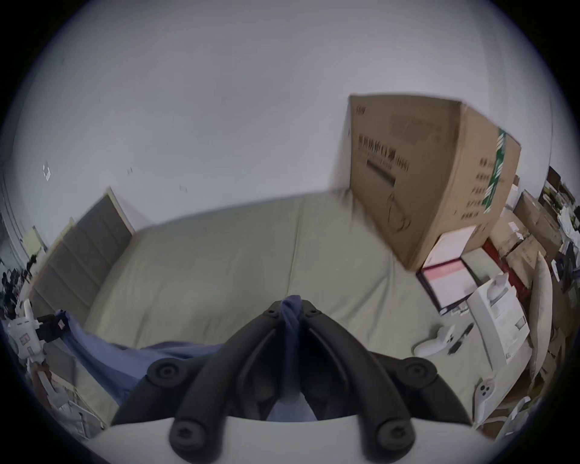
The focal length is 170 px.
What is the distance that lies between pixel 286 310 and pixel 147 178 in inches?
43.22

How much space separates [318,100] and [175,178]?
0.825 m

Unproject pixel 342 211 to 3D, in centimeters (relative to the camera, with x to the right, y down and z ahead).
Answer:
(23.4, -9.5, 73.6)

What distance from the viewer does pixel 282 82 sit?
55.4cm

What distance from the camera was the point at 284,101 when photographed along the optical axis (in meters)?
0.615

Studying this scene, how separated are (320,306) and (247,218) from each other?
521mm

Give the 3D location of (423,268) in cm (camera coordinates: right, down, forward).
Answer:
(43.2, 11.7, 43.5)

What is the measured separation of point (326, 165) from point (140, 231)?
4.140ft

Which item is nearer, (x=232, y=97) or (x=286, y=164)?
(x=232, y=97)

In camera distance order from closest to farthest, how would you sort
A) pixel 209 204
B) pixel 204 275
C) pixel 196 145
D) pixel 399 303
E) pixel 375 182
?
pixel 399 303 < pixel 204 275 < pixel 375 182 < pixel 196 145 < pixel 209 204

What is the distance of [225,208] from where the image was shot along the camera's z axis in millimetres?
889

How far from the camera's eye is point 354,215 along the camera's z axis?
70.2 centimetres

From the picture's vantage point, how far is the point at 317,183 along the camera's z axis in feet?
2.900

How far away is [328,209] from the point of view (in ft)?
2.485

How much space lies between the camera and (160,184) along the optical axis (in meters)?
0.775

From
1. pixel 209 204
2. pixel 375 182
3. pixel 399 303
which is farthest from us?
pixel 209 204

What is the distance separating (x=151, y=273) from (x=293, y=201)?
751 millimetres

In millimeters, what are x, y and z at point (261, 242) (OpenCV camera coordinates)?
(-106, 39, 641)

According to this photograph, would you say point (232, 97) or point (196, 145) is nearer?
point (232, 97)

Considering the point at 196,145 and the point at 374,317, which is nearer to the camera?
the point at 374,317

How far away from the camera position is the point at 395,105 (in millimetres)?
350

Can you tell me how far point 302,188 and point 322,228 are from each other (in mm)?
326

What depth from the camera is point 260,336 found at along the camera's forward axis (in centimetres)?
7.0
